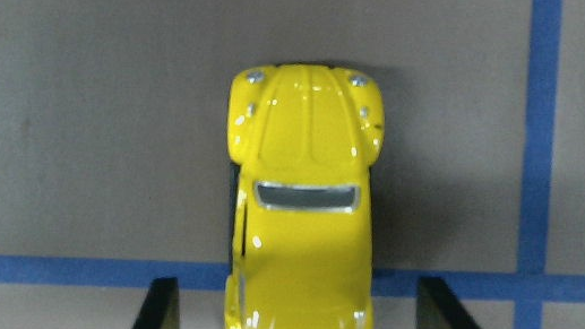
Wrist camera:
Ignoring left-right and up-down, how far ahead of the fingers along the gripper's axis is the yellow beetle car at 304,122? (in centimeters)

0.6

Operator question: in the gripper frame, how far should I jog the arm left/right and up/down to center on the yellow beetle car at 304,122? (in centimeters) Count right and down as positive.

[0.1, -5.3]

